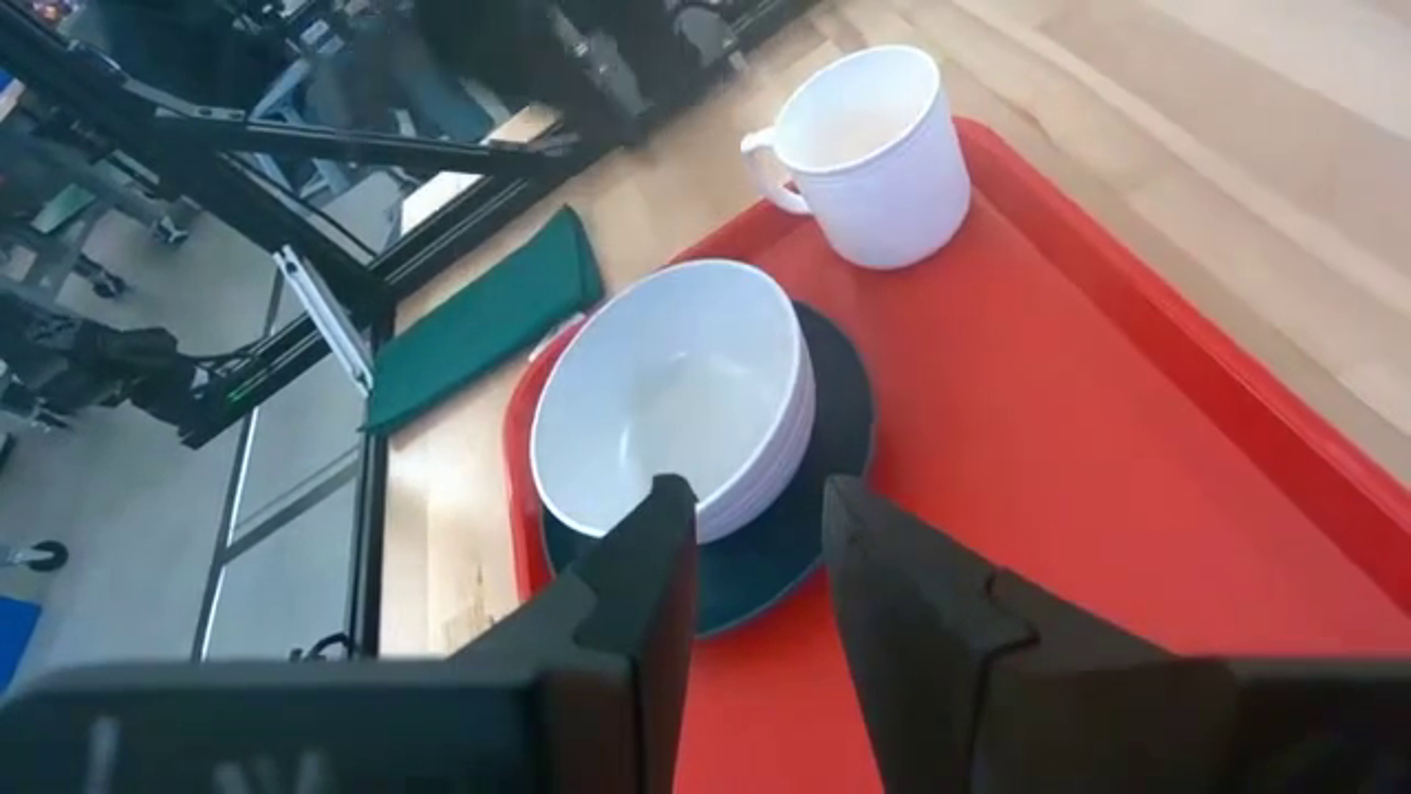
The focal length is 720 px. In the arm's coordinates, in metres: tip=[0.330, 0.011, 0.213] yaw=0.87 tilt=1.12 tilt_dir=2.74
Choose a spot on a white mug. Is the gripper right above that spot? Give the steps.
White mug: pixel (869, 155)
Spot straight below the gripper: (1049, 774)
Gap right in the image ≈ 0.006 m (measured parallel to the ground, though from here the point appears left of the landing spot)
Gap up in the image ≈ 0.247 m
Image right, in the arm's axes = (cos(yaw), sin(yaw)) = (cos(0.87), sin(0.87)) = (0.645, 0.764)
Image up, in the arm's axes = (-sin(yaw), cos(yaw)) = (-0.764, 0.645)
Move = gap right × image right + gap up × image up = 0.006 × (0.645, 0.764) + 0.247 × (-0.764, 0.645) = (-0.185, 0.164) m
Target = tip + move = (0.330, 0.011) + (-0.185, 0.164) = (0.145, 0.175) m
Distance to move = √((-0.185)² + 0.164²) = 0.247 m
Lined up (within 0.02 m)? 0.247 ≥ 0.02, so no
